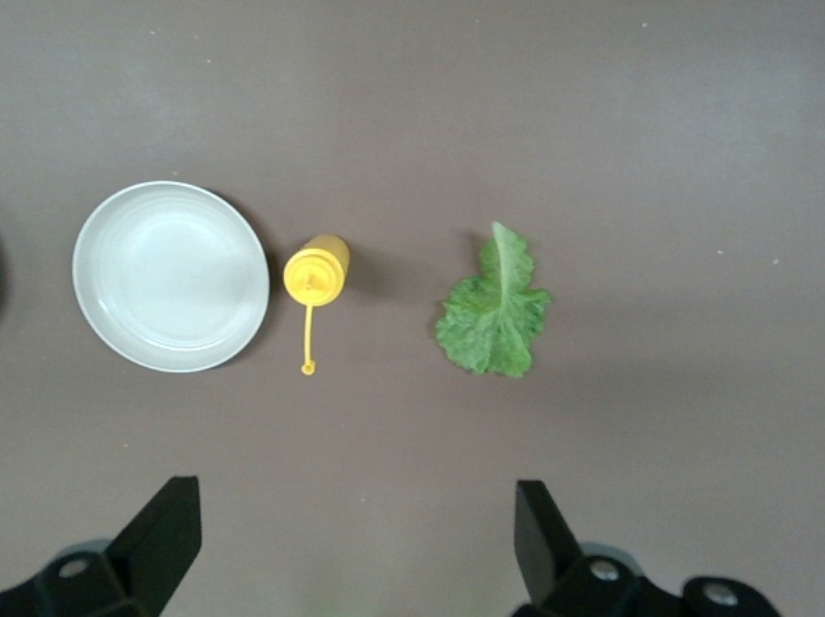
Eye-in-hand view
Query: For this image, determine the depth of the green lettuce leaf. [inches]
Result: roughly 22.4 inches
Query: I need the approach-axis distance from the fingertips to the yellow squeeze bottle. [inches]
Result: roughly 10.4 inches
Query: Is the yellow squeeze bottle within 2 inches of the gripper's line of approach? (Y/N)
Result: N
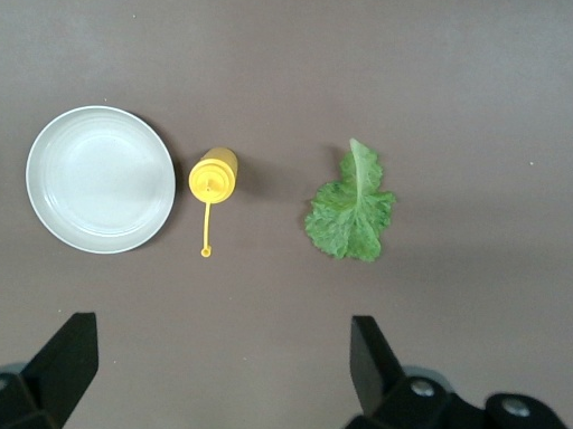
Query: For this image, determine the depth of the yellow squeeze bottle. [inches]
Result: roughly 17.2 inches
Query: I need the approach-axis distance from the fingertips to the green lettuce leaf. [inches]
Result: roughly 16.1 inches
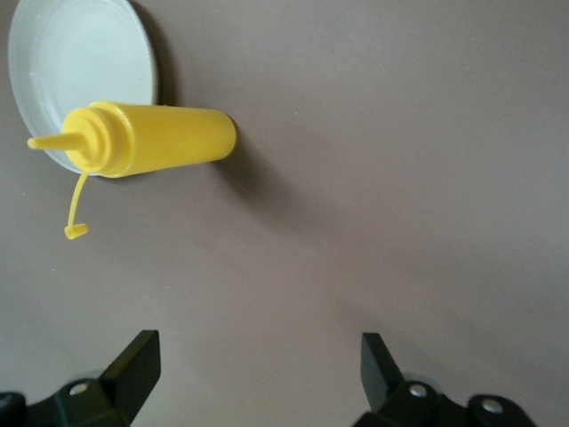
Query: For this image, determine the depth of the yellow squeeze bottle. [inches]
Result: roughly 7.9 inches
